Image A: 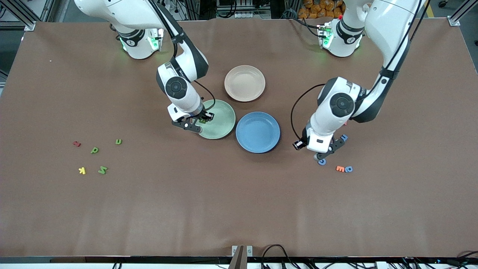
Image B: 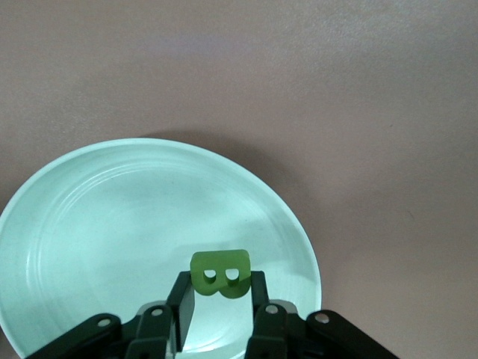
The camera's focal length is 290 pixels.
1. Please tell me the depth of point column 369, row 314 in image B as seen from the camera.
Roughly 205 millimetres
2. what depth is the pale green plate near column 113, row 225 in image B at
Roughly 184 millimetres
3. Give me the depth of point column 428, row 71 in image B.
Roughly 162 millimetres
